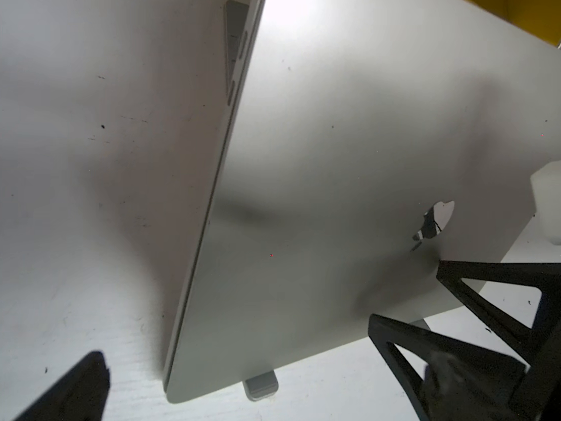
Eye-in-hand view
The horizontal and vertical correction to target the laptop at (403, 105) is 5.5 centimetres to the right and 4.8 centimetres up.
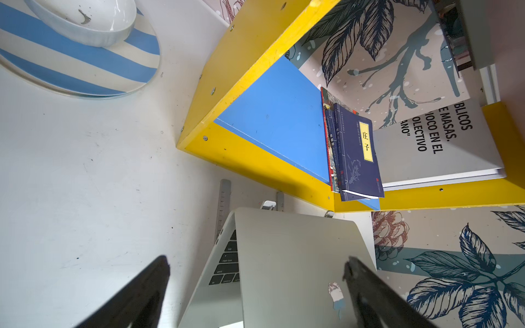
The horizontal and vertical correction to target the striped plate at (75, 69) is 26.4 centimetres to the left and 7.8 centimetres up.
